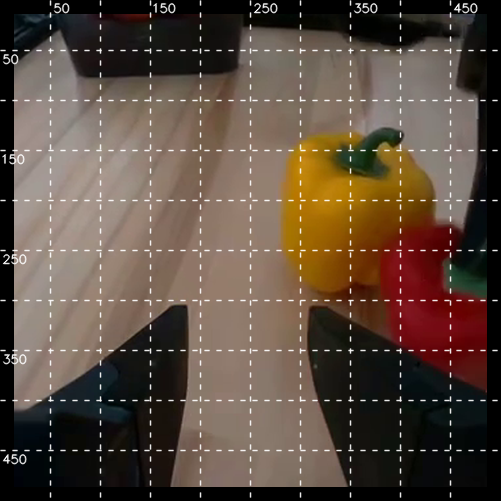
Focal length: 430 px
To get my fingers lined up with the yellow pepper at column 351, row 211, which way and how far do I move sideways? Right 5.0cm
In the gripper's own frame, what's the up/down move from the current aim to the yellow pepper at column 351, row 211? Up 0.8cm
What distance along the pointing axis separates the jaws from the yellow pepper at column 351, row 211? About 9.0cm
